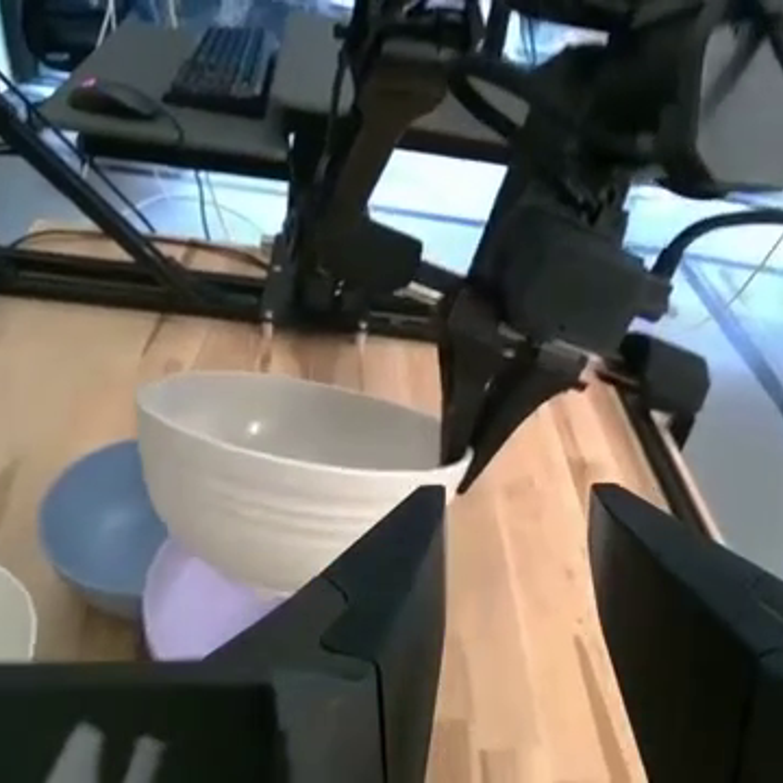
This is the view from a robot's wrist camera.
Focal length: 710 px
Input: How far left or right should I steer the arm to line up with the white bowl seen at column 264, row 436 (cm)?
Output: Best guess: 11.6 cm to the left.
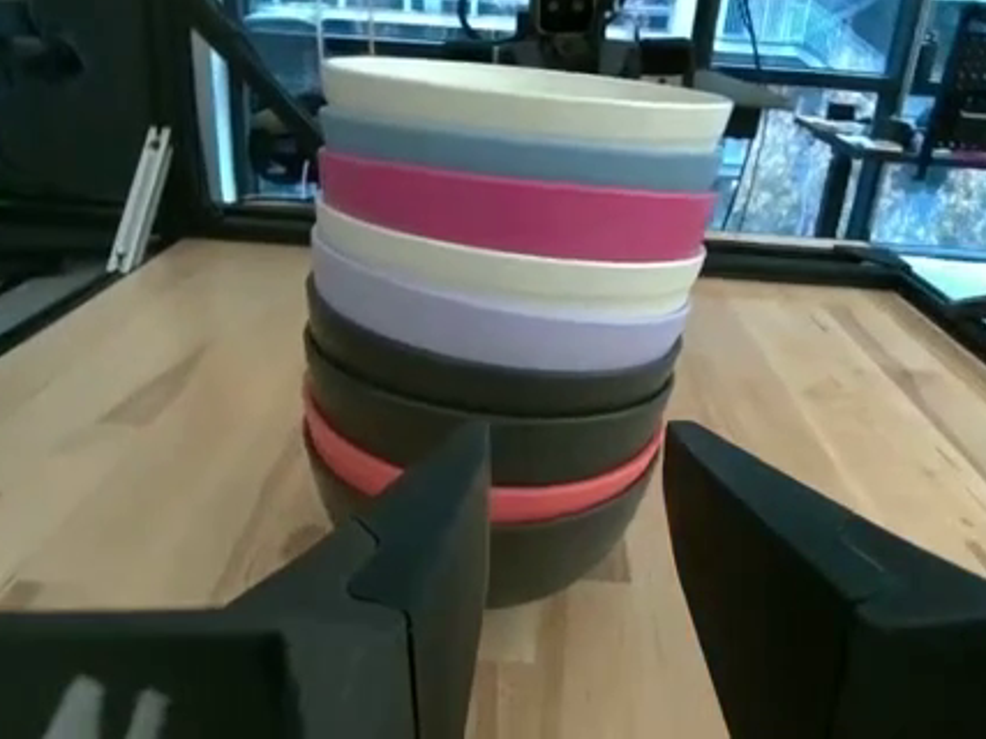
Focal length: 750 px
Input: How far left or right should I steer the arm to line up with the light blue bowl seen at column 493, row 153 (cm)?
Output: Best guess: 1.6 cm to the left.
